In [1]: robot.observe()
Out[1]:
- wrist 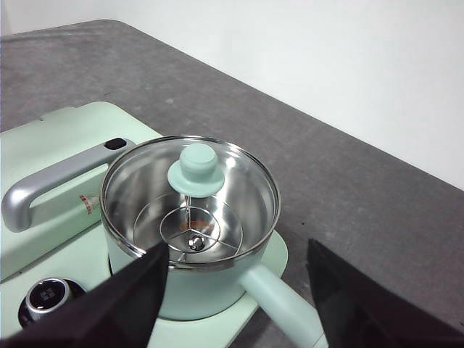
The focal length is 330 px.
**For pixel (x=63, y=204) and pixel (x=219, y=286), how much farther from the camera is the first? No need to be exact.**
5 cm.

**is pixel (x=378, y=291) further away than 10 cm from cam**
Nope.

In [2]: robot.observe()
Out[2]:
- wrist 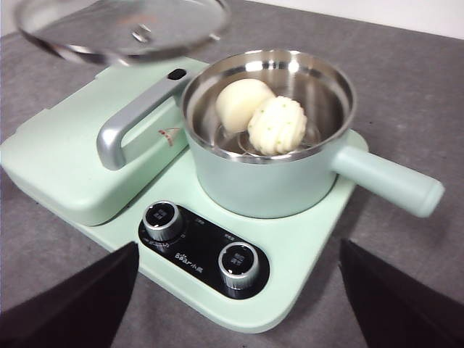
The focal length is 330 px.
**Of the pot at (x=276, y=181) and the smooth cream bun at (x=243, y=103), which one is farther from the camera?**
The smooth cream bun.

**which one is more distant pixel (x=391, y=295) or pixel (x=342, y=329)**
Pixel (x=342, y=329).

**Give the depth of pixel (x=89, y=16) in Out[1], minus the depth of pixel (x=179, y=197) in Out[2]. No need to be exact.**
69 cm.

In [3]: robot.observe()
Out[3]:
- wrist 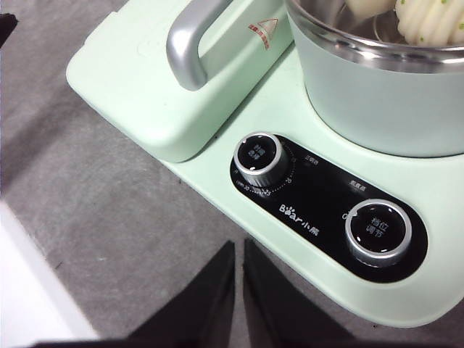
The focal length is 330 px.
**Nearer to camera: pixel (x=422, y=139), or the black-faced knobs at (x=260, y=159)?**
Pixel (x=422, y=139).

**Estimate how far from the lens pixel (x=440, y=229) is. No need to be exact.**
18 cm.

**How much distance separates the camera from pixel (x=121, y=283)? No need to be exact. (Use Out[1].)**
9 cm.

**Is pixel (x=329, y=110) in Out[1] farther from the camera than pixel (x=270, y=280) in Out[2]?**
Yep.

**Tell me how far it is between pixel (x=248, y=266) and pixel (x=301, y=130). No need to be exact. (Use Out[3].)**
15 cm.

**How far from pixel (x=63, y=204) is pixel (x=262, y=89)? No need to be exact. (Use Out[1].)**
56 cm.

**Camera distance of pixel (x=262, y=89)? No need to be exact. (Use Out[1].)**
78 cm.

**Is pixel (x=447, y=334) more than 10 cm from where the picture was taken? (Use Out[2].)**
Nope.

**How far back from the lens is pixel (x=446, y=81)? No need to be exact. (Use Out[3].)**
14 cm.

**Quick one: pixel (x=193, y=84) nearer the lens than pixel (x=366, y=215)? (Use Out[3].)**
Nope.

